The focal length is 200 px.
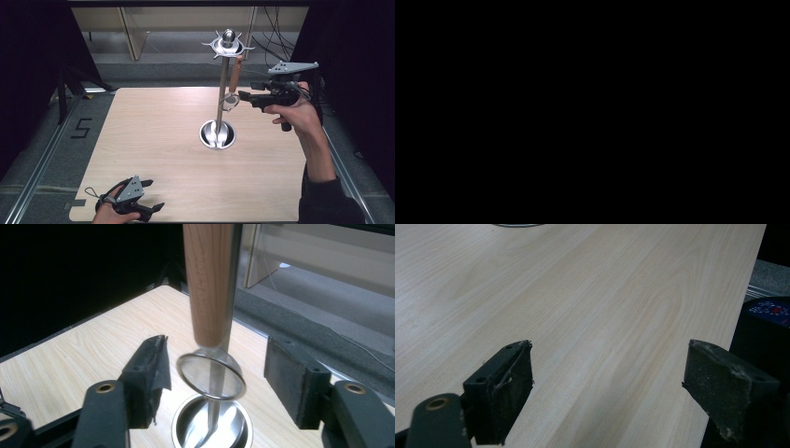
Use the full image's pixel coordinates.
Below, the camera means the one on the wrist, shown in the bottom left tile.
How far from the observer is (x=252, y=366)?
47.4cm

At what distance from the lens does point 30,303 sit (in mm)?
741

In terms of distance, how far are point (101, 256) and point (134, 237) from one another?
0.21m

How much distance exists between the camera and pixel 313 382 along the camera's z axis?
6.9 centimetres

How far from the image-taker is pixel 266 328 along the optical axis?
160.6 cm

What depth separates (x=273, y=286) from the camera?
2.03m

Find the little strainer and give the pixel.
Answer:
(211, 375)

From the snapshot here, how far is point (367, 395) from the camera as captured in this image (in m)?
0.06

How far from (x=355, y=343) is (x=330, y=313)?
36.6 cm

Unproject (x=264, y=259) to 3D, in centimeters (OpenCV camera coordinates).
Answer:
(65.1, -72.6, 193.4)

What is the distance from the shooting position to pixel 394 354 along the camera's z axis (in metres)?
1.40

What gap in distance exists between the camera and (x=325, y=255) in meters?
1.43

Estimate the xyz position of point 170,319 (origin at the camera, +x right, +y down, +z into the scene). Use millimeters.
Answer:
(-77, -47, 597)

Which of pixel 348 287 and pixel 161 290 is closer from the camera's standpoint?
pixel 161 290

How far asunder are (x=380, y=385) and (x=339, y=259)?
0.85m

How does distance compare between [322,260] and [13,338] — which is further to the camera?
[322,260]

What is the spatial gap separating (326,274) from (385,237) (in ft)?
1.18

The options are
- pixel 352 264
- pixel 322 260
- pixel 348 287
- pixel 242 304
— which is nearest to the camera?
pixel 352 264
